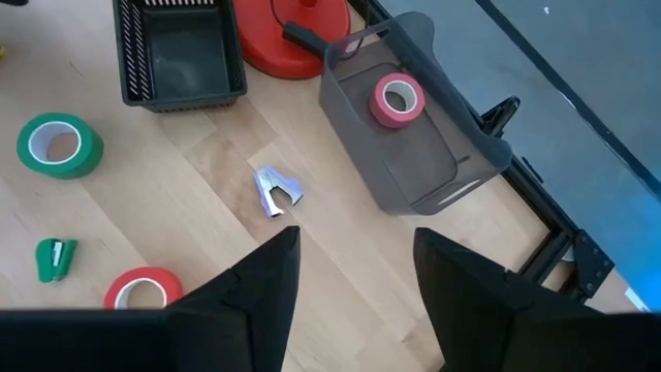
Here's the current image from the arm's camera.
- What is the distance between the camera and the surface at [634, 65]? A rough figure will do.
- about 177 centimetres
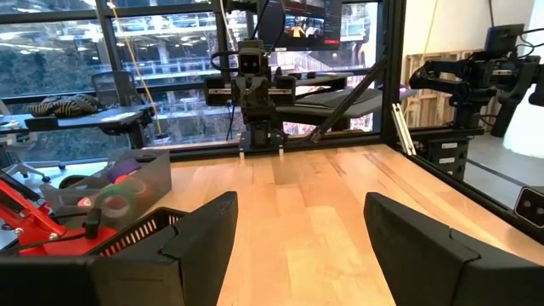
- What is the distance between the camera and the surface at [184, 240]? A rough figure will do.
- about 7 centimetres
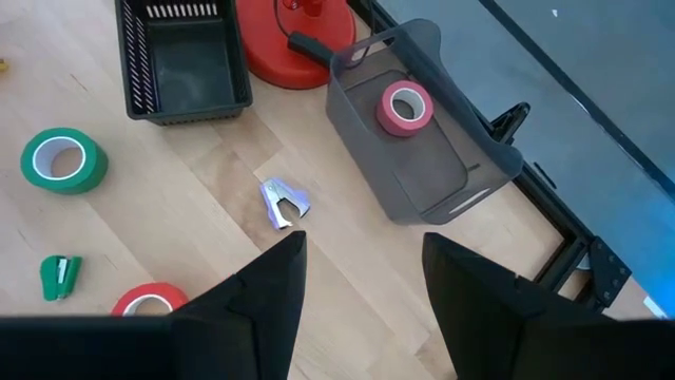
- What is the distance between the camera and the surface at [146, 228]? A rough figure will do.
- about 34 centimetres
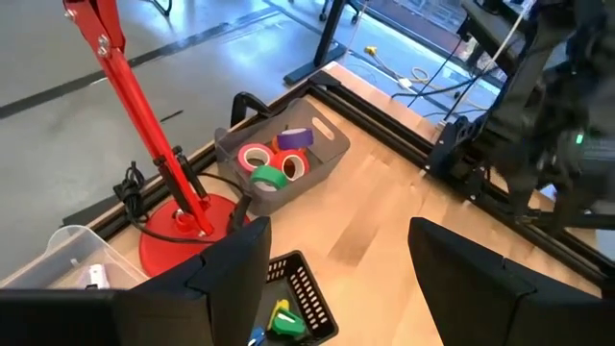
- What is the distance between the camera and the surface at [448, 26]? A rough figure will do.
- about 305 centimetres
